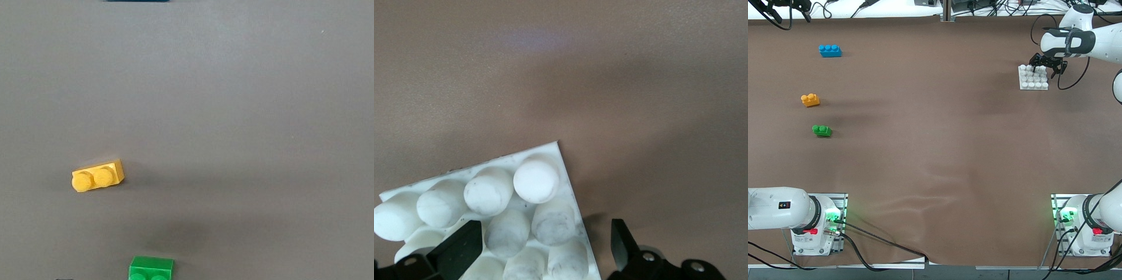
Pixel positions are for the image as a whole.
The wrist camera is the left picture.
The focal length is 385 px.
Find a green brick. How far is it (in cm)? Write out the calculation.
Position in the image: (151, 274)
Endpoints: (129, 272), (172, 276)
Apparent span = √((172 - 129)² + (276 - 272)²) = 43 px
True span ≈ 6.4 cm
Depth = focal length × true span / apparent span = 385 × 6.4 / 43 = 57.3 cm
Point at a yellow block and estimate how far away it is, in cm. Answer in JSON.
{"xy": [98, 176], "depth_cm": 53.4}
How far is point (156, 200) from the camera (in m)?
0.592
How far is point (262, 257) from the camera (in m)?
0.610
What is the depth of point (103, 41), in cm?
55.5
